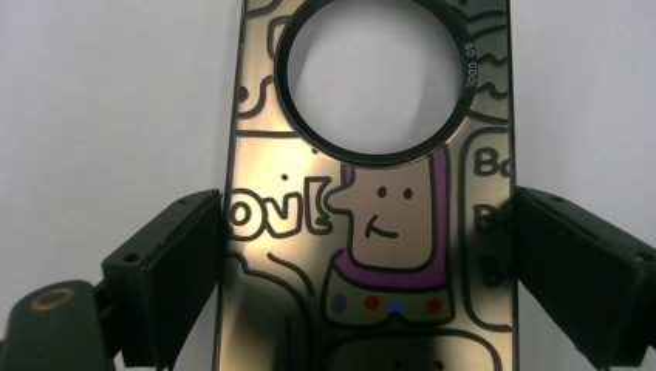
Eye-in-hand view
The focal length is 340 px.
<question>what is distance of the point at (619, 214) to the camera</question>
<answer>9.9 cm</answer>
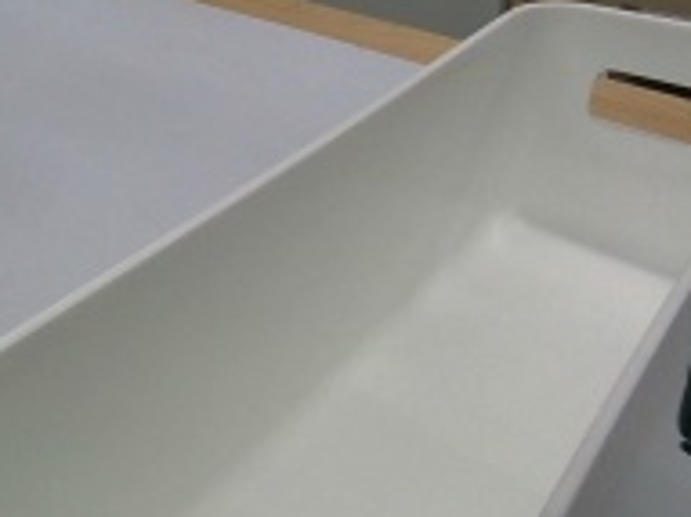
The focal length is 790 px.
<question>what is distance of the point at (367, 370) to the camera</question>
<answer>27.0 cm</answer>
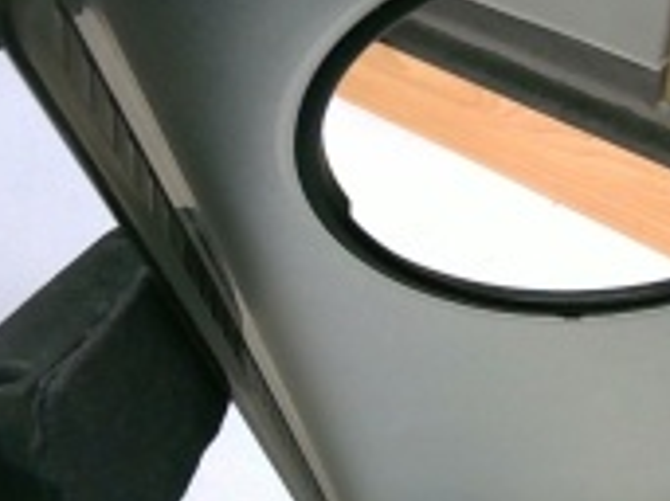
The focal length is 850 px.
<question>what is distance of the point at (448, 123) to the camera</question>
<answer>58.3 cm</answer>
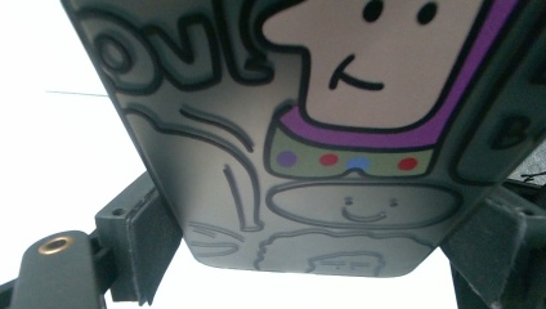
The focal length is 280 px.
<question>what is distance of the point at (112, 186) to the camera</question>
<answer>21.0 cm</answer>
